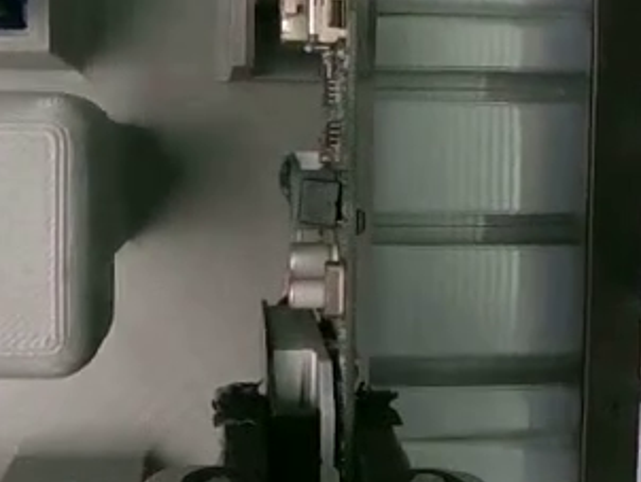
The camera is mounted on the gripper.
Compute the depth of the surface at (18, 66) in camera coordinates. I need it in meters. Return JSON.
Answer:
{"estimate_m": 0.202}
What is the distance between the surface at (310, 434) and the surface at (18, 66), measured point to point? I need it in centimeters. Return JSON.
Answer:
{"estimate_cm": 12.2}
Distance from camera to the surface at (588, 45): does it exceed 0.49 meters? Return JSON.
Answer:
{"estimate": false}
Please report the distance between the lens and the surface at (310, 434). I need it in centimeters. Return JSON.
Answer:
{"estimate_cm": 13.9}
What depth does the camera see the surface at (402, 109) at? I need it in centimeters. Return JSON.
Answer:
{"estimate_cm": 22.9}
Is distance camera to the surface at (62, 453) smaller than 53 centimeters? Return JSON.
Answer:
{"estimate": true}
